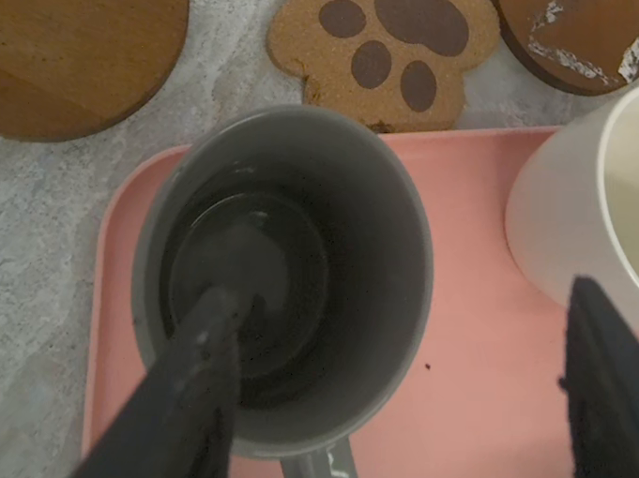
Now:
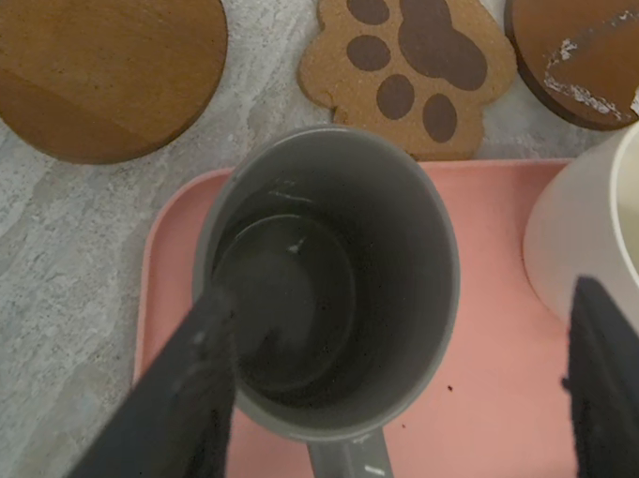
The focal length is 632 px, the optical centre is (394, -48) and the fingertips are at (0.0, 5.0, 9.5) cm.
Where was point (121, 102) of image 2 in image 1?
[72, 76]
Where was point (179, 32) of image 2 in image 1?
out of view
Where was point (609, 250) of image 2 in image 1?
[595, 227]
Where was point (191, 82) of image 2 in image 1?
[149, 53]
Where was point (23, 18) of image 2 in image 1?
out of view
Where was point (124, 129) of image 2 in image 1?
[75, 105]
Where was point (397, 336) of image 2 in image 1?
[368, 325]
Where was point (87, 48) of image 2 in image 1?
[34, 17]
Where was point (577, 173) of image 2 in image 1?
[563, 144]
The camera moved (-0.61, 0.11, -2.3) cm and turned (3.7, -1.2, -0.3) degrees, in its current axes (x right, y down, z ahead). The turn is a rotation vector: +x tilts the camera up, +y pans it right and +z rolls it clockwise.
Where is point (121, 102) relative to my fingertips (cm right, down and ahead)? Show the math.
In image 1: (72, 76)
Lens distortion: small
Corrected for the turn = (72, 76) rotated by (-3.7, 1.2, 0.3) degrees = (83, 116)
Shift in x = 83 − 121 = -38 px
Pixels from centre = 83 − 394 = -311 px
Depth = (focal length × move right − pixels from centre × move ahead) ÷ shift = (632 × (-0.61) − (-311) × (-2.3)) ÷ (-38) = (-385.52 − 715.3) ÷ (-38) = -1100.82 ÷ (-38) = 29.0 cm
Right of the camera ≈ -12.5 cm
Down from the camera ≈ 6.4 cm
Offset = (right, down, depth) − fingertips = (-12.5, 6.4, 29.0) − (0.0, 5.0, 9.5) = (-12.5, 1.4, 19.5) cm
Between the fingers? no
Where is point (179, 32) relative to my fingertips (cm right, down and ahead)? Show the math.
In image 1: out of view, so can't triangulate
Depth by eye ≈ 31.1 cm
Right of the camera ≈ -10.6 cm
Down from the camera ≈ 3.7 cm
Offset = (right, down, depth) − fingertips = (-10.6, 3.7, 31.1) − (0.0, 5.0, 9.5) = (-10.6, -1.3, 21.6) cm
Between the fingers? no
